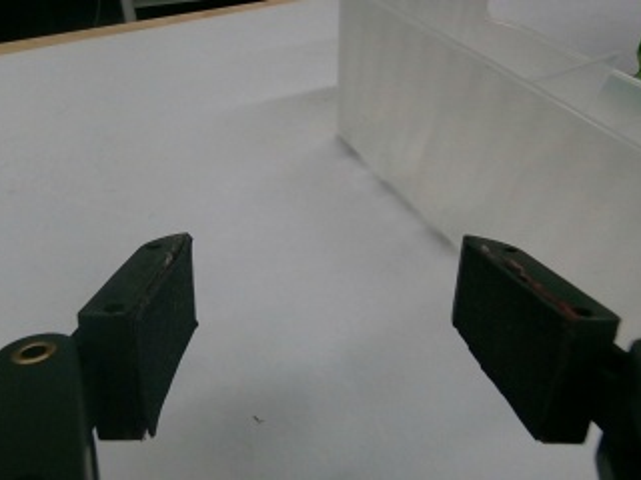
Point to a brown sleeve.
I can't tell, because I don't see any brown sleeve.
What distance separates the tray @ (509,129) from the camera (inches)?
Roughly 6.5 in.
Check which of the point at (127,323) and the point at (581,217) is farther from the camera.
The point at (581,217).
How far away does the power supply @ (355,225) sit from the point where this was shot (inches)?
There isn't a power supply in this view.
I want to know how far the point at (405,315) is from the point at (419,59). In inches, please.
Roughly 4.4 in.
